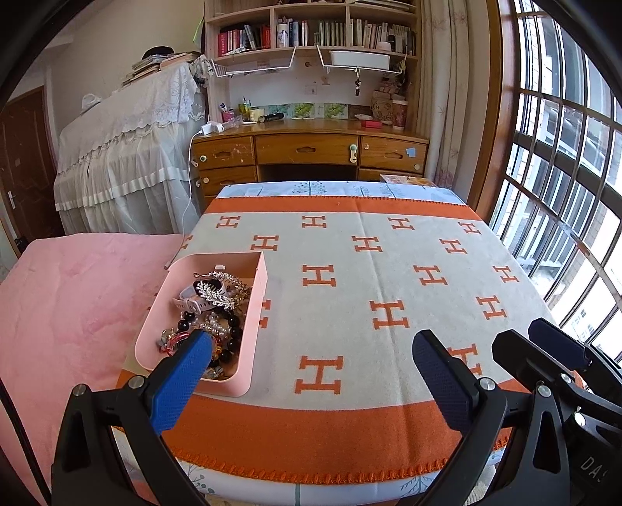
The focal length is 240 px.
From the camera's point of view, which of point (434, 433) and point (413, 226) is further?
point (413, 226)

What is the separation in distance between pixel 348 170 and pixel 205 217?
2.707 ft

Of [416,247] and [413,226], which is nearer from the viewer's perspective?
[416,247]

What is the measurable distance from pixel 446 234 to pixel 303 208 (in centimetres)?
30.6

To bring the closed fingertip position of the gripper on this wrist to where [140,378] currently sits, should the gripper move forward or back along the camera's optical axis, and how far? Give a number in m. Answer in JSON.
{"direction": "back", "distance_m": 0.067}

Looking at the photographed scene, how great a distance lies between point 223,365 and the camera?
235 mm

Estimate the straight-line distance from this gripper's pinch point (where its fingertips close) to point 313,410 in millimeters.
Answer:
128

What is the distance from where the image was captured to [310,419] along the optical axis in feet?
0.638

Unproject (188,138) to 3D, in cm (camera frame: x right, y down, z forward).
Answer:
(-68.3, -71.1, 109.0)

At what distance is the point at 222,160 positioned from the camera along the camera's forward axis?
3.536 ft

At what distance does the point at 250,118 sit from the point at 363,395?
4.994ft

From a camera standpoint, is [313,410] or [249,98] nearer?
[313,410]

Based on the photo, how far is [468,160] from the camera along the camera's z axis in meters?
0.838

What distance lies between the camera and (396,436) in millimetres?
174

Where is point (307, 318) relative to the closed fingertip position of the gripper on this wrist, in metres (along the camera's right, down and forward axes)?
(-0.002, 0.031, 0.158)

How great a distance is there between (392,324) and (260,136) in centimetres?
105.2

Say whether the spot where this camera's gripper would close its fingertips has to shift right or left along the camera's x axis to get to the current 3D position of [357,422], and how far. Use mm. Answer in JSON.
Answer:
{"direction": "right", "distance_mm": 45}

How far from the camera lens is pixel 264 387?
221mm

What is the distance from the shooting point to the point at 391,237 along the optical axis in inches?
16.36

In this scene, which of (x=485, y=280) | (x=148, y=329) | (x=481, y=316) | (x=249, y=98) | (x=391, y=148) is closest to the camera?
(x=148, y=329)

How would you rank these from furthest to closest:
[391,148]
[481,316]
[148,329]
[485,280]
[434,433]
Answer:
[391,148] > [485,280] > [481,316] > [148,329] > [434,433]

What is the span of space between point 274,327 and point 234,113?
1530 mm

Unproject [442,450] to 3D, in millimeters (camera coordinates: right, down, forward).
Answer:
(129, 180, 152)

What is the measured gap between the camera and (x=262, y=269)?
305 mm

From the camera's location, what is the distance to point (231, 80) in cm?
119.7

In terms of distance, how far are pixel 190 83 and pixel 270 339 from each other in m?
1.412

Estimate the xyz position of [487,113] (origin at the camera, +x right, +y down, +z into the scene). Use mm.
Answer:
(715, -608, 612)
